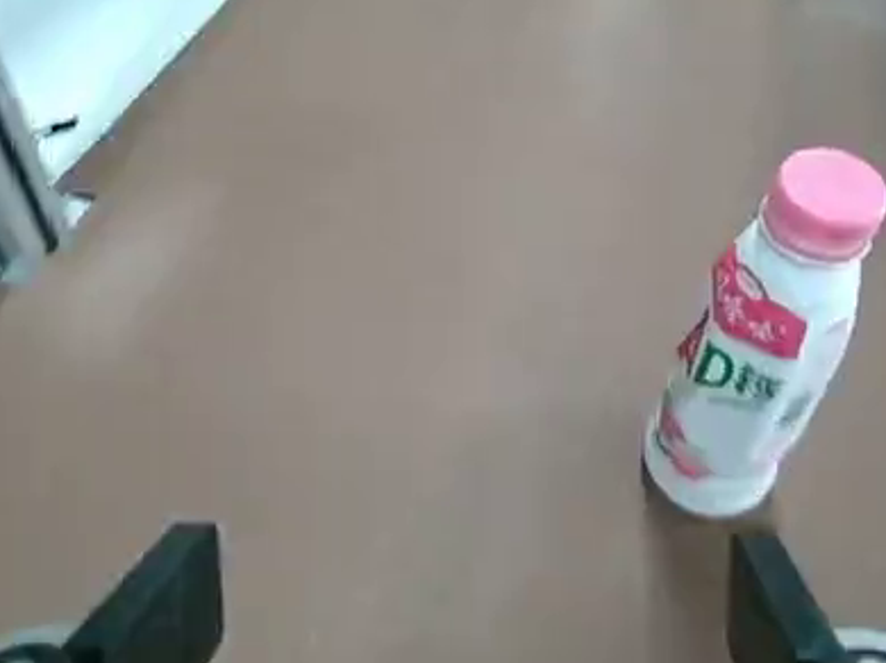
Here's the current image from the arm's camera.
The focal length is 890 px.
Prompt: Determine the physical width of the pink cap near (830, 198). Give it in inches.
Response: The breadth of the pink cap near (830, 198) is about 1.5 inches.

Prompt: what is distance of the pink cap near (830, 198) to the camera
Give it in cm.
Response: The pink cap near (830, 198) is at a depth of 30.4 centimeters.

